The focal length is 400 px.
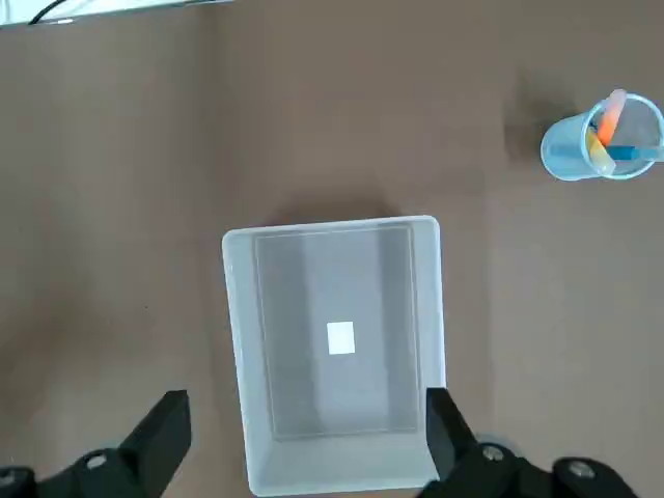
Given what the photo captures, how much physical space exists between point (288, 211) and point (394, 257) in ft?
0.503

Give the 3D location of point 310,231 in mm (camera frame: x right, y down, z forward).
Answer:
(-30, -25, 533)

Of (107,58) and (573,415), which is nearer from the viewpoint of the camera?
(107,58)

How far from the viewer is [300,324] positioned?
0.549 meters

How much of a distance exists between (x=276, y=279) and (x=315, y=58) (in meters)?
0.291

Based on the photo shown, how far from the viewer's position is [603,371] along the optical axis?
21.46 inches

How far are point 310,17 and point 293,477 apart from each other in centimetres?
57.8

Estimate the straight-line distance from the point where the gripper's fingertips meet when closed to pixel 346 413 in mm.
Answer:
443

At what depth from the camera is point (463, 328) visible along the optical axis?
0.543 metres

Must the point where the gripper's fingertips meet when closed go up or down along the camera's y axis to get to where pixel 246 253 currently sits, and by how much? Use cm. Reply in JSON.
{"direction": "up", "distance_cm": 5.1}

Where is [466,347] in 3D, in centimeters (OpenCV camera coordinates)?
(18.1, 13.1, 54.5)

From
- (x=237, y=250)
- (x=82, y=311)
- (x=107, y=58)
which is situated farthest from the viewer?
(x=82, y=311)

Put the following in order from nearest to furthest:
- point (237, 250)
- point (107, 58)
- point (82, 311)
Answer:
1. point (237, 250)
2. point (107, 58)
3. point (82, 311)

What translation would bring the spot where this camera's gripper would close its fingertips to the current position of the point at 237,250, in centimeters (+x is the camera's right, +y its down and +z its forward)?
(-10.5, -5.5, 32.0)

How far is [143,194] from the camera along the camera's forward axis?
53.3 cm

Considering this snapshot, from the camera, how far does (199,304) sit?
1.795ft

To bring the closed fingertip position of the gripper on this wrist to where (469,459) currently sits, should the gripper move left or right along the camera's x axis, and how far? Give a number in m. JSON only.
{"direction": "right", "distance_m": 0.041}

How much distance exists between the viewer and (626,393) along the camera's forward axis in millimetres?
547

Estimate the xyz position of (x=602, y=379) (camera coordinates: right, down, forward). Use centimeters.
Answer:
(36.9, 17.6, 54.6)

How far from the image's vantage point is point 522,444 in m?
0.559

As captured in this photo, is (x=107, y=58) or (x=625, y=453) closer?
(x=107, y=58)

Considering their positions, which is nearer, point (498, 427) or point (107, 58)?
point (107, 58)

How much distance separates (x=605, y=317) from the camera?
1.762 feet

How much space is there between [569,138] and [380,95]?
0.749 feet

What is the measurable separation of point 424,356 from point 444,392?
1.380 ft

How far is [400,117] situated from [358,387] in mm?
367

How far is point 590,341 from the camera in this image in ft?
1.774
